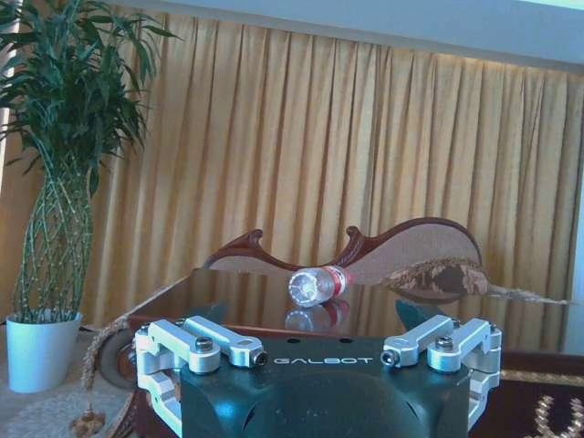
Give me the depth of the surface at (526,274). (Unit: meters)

2.780 meters

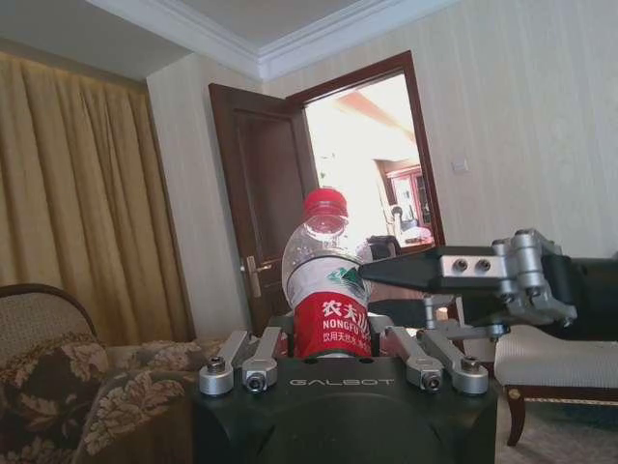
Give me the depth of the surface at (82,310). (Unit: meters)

1.712 meters

